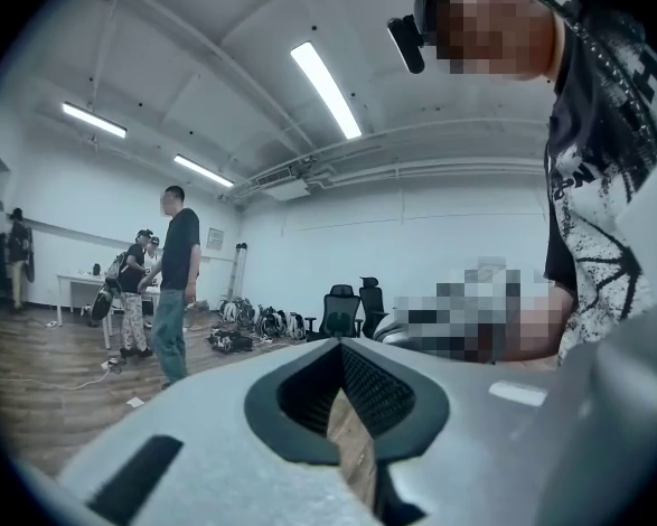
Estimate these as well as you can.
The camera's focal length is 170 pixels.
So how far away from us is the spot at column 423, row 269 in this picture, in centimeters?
around 231.2 centimeters
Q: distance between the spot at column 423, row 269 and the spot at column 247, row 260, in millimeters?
around 3941 millimeters
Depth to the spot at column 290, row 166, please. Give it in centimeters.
around 268.9 centimeters
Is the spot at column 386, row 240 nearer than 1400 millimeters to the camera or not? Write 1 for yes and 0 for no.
0
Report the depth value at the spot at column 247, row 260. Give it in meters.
around 4.134 meters
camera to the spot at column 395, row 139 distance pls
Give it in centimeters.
around 217.5 centimeters
